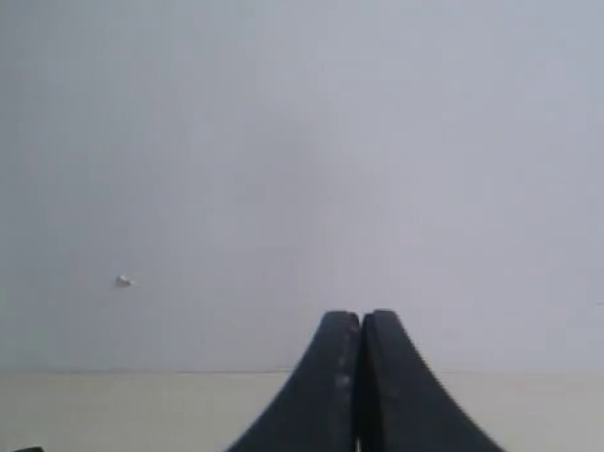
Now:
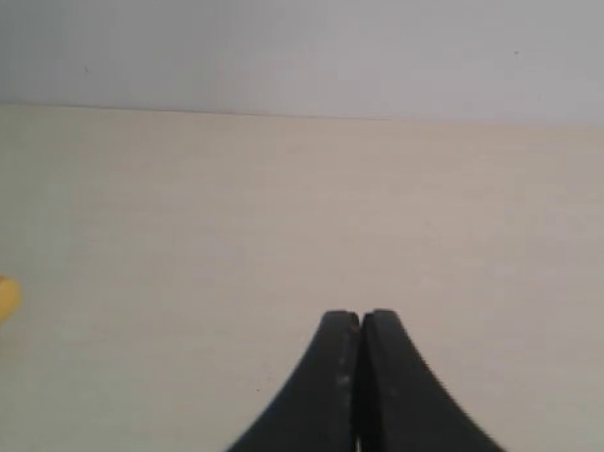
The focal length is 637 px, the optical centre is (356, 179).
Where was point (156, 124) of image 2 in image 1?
[264, 391]
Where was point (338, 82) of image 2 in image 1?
[430, 337]
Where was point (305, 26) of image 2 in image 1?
[394, 290]
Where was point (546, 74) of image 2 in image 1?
out of view
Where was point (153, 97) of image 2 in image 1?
[260, 360]
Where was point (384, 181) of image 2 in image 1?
hidden
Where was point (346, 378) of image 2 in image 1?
on the gripper
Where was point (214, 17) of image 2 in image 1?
[313, 287]
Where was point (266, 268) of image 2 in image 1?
out of view
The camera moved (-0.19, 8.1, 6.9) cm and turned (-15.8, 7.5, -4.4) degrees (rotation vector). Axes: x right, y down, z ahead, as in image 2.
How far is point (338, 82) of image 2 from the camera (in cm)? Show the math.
Match in image 1: (430, 337)
Lens distortion: small
Without the rotation = (430, 337) rotated by (15.8, -7.5, 4.4) degrees = (340, 160)
Disparity in y = 160 − 82 = 78 px
Pixels from centre = 160 − 179 = -19 px
Depth = (focal length × move down − pixels from centre × move ahead) / disparity = (637 × 8.1 − (-19) × 6.9) / 78 = (5159.7 − (-131.1)) / 78 = 5290.8 / 78 = 67.8 cm
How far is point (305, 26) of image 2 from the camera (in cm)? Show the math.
Match in image 1: (394, 290)
Lens distortion: small
Without the rotation = (394, 290) rotated by (15.8, -7.5, 4.4) degrees = (308, 112)
Disparity in y = 112 − 26 = 86 px
Pixels from centre = 112 − 179 = -67 px
Depth = (focal length × move down − pixels from centre × move ahead) / disparity = (637 × 8.1 − (-67) × 6.9) / 86 = (5159.7 − (-462.3)) / 86 = 5622 / 86 = 65.4 cm
